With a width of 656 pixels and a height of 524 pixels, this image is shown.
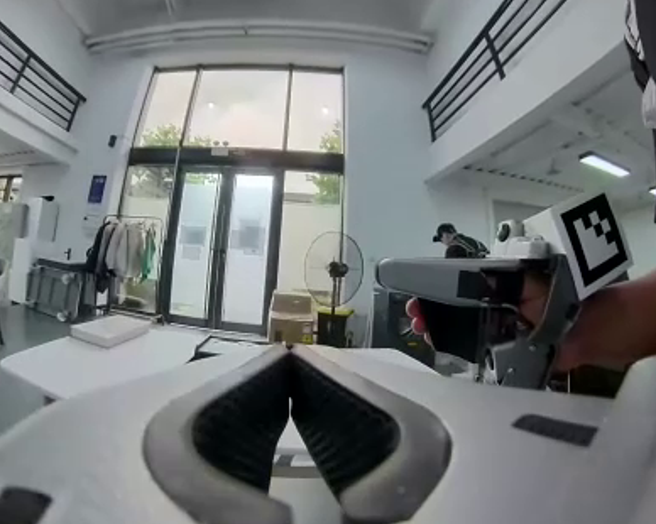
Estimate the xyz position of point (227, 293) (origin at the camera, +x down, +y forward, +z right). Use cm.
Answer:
(50.0, 364.7, -148.6)

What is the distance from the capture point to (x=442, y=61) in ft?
10.71

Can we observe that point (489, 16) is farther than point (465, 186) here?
No

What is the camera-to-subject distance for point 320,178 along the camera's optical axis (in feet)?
12.71

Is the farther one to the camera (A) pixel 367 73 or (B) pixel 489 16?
(A) pixel 367 73

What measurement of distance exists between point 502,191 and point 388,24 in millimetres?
3553

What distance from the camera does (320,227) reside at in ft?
12.69

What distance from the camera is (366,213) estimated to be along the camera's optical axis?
3.71 m

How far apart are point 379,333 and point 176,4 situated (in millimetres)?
6266

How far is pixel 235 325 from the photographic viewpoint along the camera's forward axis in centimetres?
366.6

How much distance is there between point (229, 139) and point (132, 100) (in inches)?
78.19

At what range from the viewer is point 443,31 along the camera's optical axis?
9.939 feet

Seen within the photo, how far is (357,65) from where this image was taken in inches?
146.88

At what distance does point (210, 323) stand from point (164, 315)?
75.2cm

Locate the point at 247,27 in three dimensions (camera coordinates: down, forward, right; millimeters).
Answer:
(-3916, 3055, -1228)

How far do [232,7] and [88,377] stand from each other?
18.286ft

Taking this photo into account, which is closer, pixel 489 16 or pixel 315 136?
pixel 489 16

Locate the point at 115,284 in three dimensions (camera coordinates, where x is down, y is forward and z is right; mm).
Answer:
(508, 3415, -3483)

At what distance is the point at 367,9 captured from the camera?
328.5cm

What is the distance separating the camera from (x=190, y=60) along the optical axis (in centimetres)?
336.8

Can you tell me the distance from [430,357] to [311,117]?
3928mm
